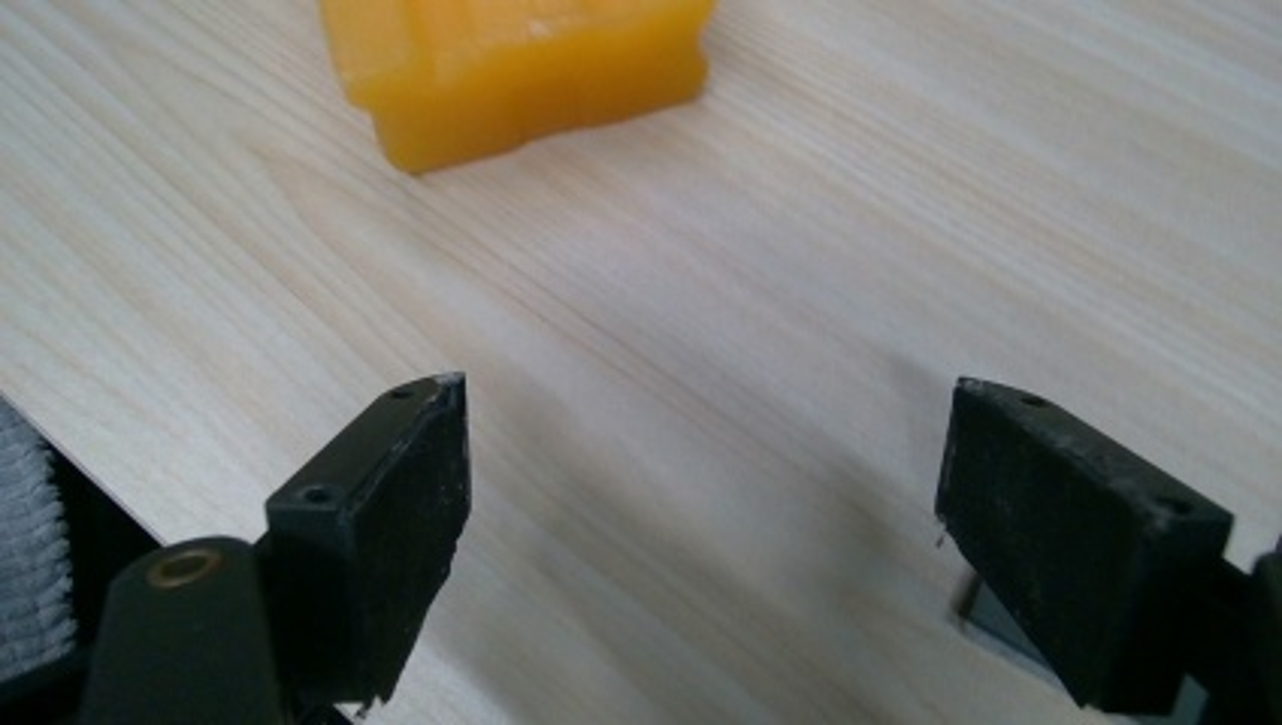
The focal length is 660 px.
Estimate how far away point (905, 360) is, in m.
0.130
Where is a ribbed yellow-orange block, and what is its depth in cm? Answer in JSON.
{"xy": [479, 74], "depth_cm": 11.8}
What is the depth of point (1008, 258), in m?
0.136
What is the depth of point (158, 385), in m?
0.131
